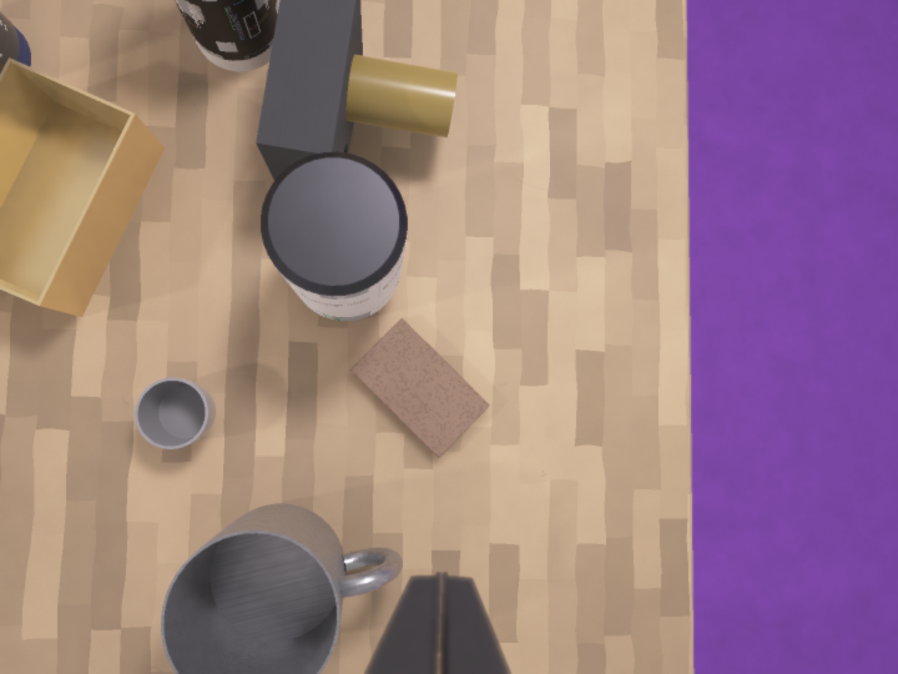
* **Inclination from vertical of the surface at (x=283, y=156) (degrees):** 0
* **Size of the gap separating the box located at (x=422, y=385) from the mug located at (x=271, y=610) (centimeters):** 6.0
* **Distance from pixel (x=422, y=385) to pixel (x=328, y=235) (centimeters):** 13.8
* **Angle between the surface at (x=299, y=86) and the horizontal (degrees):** 0
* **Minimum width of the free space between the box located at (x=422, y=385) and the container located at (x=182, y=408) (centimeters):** 8.0
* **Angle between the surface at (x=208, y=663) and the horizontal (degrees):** 90
